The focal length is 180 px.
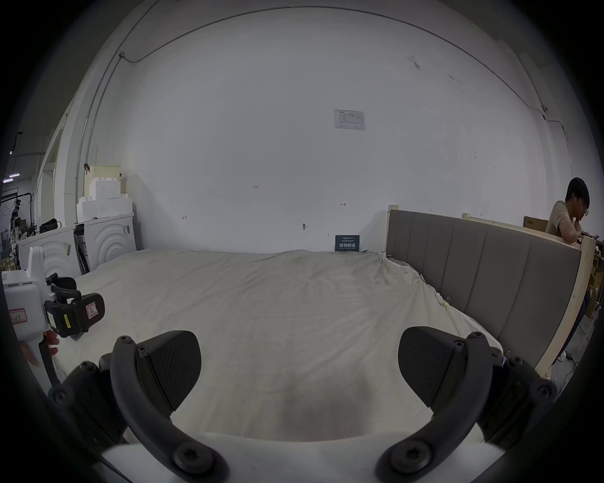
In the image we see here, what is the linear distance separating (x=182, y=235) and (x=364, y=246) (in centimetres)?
144.5

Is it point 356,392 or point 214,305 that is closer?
point 356,392

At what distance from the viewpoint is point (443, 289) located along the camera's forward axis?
0.52m

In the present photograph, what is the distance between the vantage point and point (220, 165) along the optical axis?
1.16 metres

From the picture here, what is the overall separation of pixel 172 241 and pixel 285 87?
1548 mm

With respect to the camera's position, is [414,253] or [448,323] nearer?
[448,323]

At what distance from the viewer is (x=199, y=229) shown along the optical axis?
1.26 meters

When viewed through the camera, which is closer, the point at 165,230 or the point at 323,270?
the point at 323,270

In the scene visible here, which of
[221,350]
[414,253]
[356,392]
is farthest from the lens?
[414,253]

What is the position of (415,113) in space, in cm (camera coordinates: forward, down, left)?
(100.6, -103.2, -91.1)

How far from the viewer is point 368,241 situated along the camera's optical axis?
48.91 inches

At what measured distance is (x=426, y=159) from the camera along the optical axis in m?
1.09

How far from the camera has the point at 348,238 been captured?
1.24 meters

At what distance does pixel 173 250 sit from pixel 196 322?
106.6 cm

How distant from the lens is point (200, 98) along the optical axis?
1023 millimetres

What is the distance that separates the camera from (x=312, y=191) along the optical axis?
3.891ft

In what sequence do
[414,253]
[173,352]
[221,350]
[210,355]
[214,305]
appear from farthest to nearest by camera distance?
1. [414,253]
2. [214,305]
3. [221,350]
4. [210,355]
5. [173,352]

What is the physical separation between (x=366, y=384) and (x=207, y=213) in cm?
138.3

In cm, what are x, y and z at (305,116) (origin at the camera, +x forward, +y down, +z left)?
(107.0, -88.8, -2.5)

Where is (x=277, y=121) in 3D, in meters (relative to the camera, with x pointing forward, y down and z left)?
(1.084, -0.856, 0.177)

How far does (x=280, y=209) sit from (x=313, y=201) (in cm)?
23.6

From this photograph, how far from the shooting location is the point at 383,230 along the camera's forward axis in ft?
4.01

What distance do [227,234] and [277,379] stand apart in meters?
1.14
